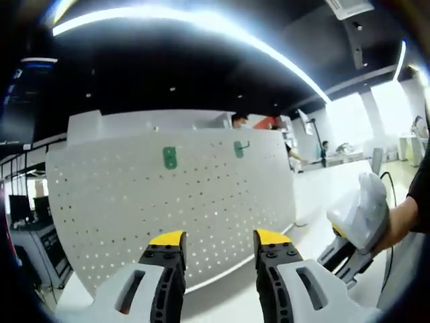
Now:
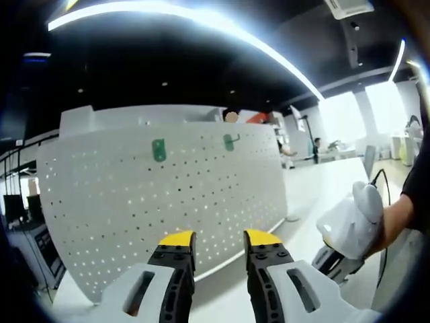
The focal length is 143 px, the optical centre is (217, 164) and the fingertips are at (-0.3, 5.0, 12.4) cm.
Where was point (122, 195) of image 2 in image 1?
[133, 202]
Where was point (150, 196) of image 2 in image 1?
[161, 202]
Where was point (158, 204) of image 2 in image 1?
[169, 210]
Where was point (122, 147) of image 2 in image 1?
[133, 154]
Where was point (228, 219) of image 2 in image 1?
[237, 225]
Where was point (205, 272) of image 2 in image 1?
[214, 276]
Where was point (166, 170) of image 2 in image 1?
[177, 177]
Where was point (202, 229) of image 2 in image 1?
[212, 235]
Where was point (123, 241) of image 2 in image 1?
[133, 246]
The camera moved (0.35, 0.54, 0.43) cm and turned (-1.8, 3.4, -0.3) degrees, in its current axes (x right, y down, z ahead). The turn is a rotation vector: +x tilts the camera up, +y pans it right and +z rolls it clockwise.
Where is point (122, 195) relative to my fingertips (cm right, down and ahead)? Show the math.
In image 1: (133, 202)
Lens distortion: too large to triangulate
Depth: about 21.3 cm
Right of the camera: about -17.2 cm
Down from the camera: about 5.5 cm
Offset = (right, down, depth) - fingertips = (-17.2, 5.5, 21.3) - (-0.3, 5.0, 12.4) = (-16.9, 0.5, 8.9) cm
Would the fingertips close on that exact spot? no
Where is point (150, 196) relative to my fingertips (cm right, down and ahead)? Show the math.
In image 1: (161, 202)
Lens distortion: small
With the camera's turn undone = (161, 202) rotated by (1.8, -3.4, 0.3) degrees = (151, 198)
Shift in y = 198 - 196 = 2 px, too small to triangulate
Depth: about 24.4 cm
Right of the camera: about -12.6 cm
Down from the camera: about 5.9 cm
Offset = (right, down, depth) - fingertips = (-12.6, 5.9, 24.4) - (-0.3, 5.0, 12.4) = (-12.3, 0.9, 12.0) cm
Would the fingertips close on that exact spot? no
